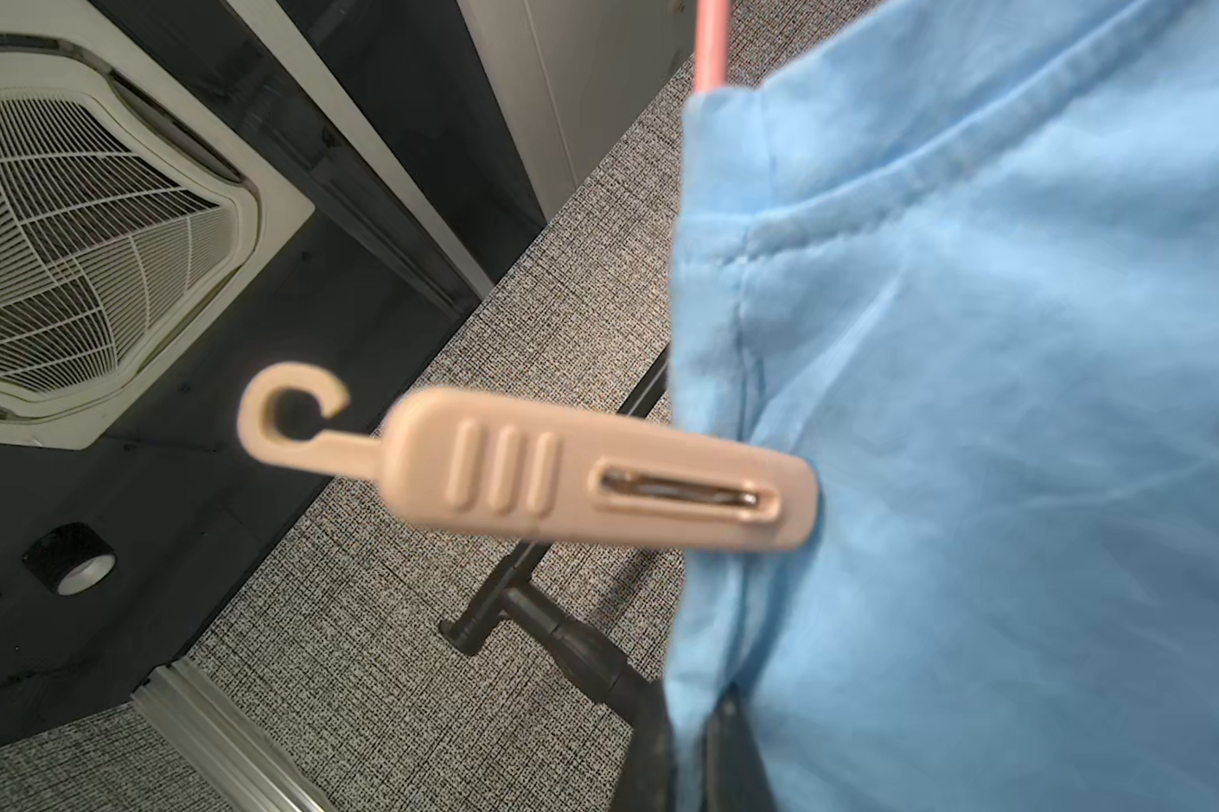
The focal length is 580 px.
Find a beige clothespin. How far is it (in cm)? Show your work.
Pixel: (476, 465)
Edges: (515, 536), (538, 402)
Size in pixels = sqrt((538 - 515)**2 + (536 - 402)**2) = 136 px
Real size ~ 1.7 cm
Depth = focal length * real size / size in pixels = 580 * 1.7 / 136 = 7.2 cm
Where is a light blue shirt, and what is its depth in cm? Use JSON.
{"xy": [1081, 237], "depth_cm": 8.3}
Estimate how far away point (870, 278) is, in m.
0.09
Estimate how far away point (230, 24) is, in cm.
114.3
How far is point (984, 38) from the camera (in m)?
0.09
